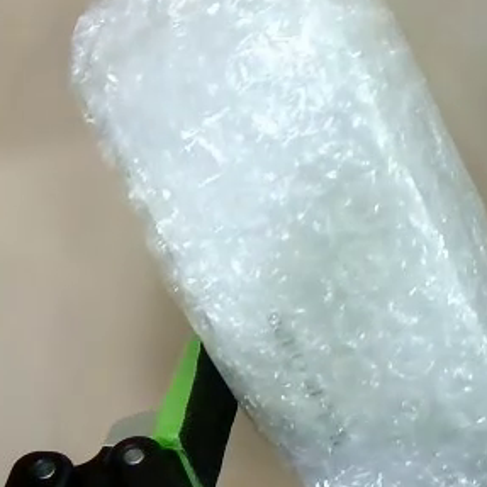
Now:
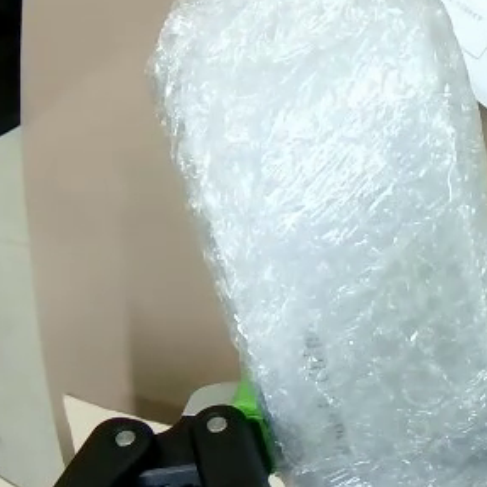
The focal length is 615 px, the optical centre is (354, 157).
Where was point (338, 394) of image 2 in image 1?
moved
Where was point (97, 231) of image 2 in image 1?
[8, 318]
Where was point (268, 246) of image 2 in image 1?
moved
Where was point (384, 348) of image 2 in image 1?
moved
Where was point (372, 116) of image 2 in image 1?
moved
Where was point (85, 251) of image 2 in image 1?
out of view
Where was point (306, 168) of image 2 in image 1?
moved
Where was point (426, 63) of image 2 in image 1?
moved
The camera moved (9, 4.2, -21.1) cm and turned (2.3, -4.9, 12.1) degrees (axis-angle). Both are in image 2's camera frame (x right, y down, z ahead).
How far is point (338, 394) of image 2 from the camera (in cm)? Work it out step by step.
Same point in image 1: it moved, so can't triangulate
Estimated depth ~ 10.5 cm
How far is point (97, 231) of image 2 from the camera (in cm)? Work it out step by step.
Same point in image 1: (8, 318)
Lens distortion: too large to triangulate
Estimated depth ~ 42.7 cm
